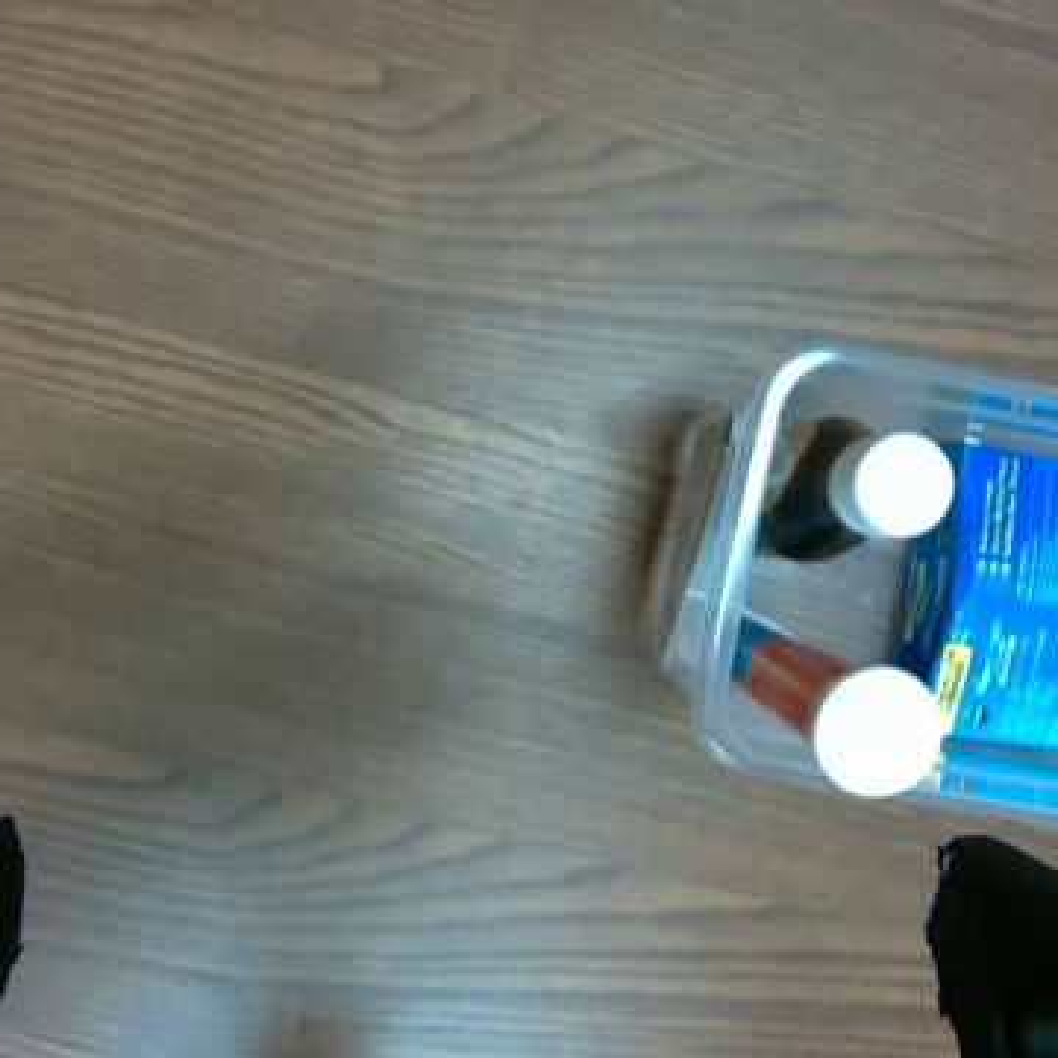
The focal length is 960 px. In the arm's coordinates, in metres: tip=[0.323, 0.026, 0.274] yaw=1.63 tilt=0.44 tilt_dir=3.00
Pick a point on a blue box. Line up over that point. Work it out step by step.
Blue box: pixel (1030, 562)
Spot straight below the gripper: (403, 598)
Error right in the picture ≈ 0.232 m
Error up in the picture ≈ 0.017 m
Picture right, in the arm's axes = (cos(yaw), sin(yaw)) = (cos(1.63), sin(1.63)) = (-0.059, 0.998)
Picture up, in the arm's axes = (-sin(yaw), cos(yaw)) = (-0.998, -0.059)
Move = error right × picture right + error up × picture up = 0.232 × (-0.059, 0.998) + 0.017 × (-0.998, -0.059) = (-0.031, 0.231) m
New position = tip + move = (0.323, 0.026) + (-0.031, 0.231) = (0.292, 0.257) m
Distance to move = √((-0.031)² + 0.231²) = 0.233 m
Lined up to begin with (within 0.02 m)? 0.233 ≥ 0.02, so no
